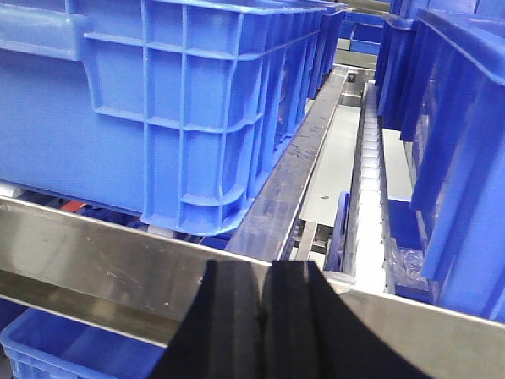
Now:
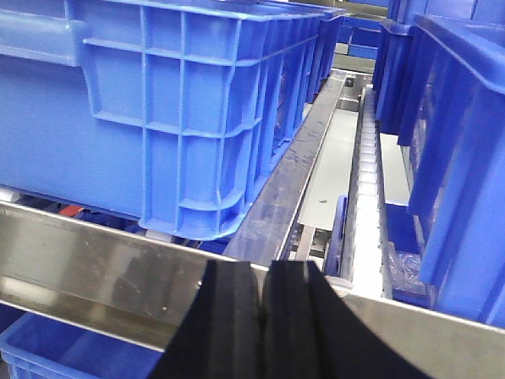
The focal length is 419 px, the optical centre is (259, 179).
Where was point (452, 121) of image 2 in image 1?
[456, 116]
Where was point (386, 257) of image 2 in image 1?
[389, 253]
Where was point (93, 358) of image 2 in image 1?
[96, 353]
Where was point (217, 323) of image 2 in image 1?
on the gripper
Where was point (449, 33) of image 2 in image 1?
[453, 27]
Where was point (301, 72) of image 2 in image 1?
[303, 67]
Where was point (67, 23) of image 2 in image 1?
[67, 17]
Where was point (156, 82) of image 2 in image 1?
[157, 76]
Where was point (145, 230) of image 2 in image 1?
[147, 225]
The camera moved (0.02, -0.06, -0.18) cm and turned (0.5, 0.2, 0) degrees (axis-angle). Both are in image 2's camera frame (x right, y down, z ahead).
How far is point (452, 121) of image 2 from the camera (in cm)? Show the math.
Match in image 1: (456, 116)
Lens distortion: small
Without the rotation = (456, 116) rotated by (-0.5, -0.2, 0) degrees = (454, 120)
Parallax in x = 454 - 452 = 2 px, too small to triangulate
Depth by eye ≈ 29.7 cm
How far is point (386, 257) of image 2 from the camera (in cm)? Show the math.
Match in image 1: (389, 253)
Lens distortion: small
Without the rotation = (389, 253) rotated by (-0.5, -0.2, 0) degrees = (388, 257)
Parallax in x = 388 - 386 = 2 px, too small to triangulate
Depth by eye ≈ 34.7 cm
